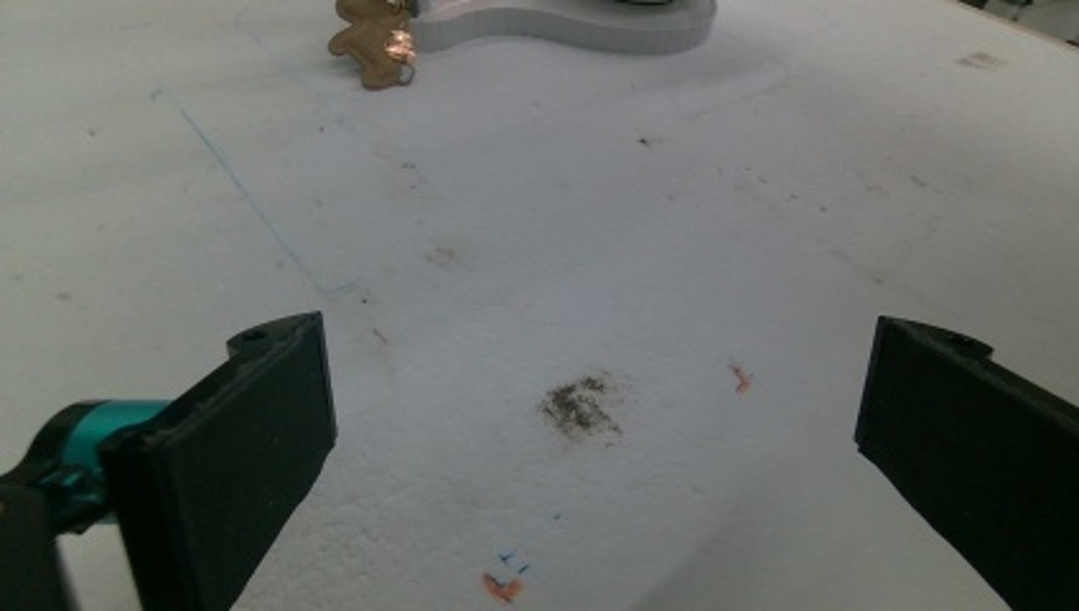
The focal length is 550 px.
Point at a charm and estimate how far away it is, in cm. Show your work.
Pixel: (372, 39)
Opposite edges: (329, 44), (410, 44)
Span in pixels = 410 - 329 = 81 px
True span ≈ 3.9 cm
Distance from the camera = focal length · true span / span in pixels = 550 · 3.9 / 81 = 26.5 cm
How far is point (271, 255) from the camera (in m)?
0.182
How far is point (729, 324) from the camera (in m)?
0.193
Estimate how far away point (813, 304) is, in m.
0.206
